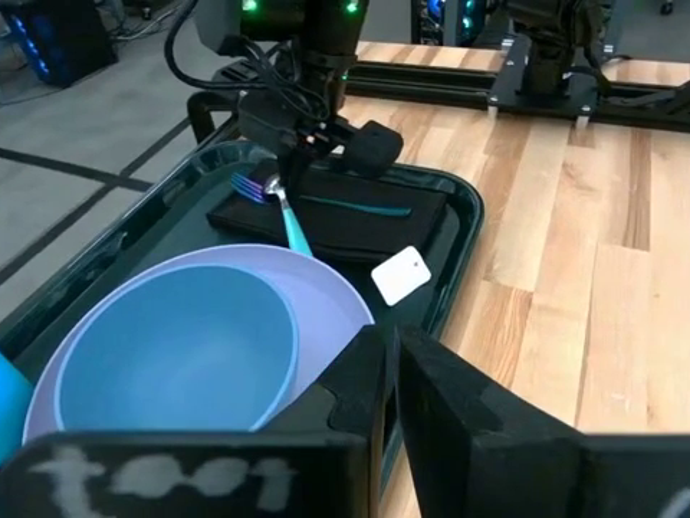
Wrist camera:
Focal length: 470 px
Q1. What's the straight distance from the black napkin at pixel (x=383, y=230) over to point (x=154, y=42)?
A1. Approx. 3.610 metres

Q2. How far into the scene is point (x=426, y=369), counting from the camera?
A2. Approx. 0.079 metres

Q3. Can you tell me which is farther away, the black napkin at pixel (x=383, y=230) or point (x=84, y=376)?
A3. The black napkin at pixel (x=383, y=230)

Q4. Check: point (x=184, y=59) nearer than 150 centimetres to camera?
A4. No

